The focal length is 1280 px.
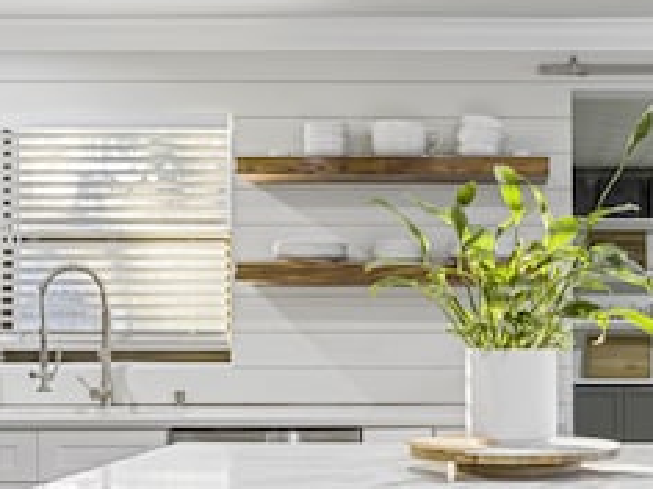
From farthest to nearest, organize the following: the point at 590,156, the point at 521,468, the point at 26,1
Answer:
the point at 590,156 > the point at 26,1 > the point at 521,468

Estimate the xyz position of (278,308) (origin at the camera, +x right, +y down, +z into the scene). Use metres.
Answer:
(-0.19, 0.26, 5.16)

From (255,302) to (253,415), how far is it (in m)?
0.73

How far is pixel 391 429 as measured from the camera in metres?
4.45

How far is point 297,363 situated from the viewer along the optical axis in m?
5.14

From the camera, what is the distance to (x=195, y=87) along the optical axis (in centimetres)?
524

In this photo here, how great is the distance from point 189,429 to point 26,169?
4.76 ft

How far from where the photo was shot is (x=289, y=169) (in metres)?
4.95

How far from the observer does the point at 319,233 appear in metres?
5.15

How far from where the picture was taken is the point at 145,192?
17.4 ft

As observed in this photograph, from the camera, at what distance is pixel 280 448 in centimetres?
306

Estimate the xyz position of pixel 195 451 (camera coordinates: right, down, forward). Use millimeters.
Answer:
(-306, 492, 3067)

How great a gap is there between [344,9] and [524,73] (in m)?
0.76

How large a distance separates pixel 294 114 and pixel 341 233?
0.51 metres

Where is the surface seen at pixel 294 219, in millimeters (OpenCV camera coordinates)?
(-119, -96, 5165)

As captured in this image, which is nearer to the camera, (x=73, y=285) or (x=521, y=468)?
(x=521, y=468)

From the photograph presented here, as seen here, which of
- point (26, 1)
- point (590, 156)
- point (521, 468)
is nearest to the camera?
point (521, 468)

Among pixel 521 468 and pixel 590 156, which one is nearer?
pixel 521 468

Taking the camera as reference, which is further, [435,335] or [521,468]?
[435,335]

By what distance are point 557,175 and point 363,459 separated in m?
2.49

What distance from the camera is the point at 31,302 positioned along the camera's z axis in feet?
17.4

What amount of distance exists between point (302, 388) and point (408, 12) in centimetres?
153

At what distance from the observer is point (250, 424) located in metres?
4.43
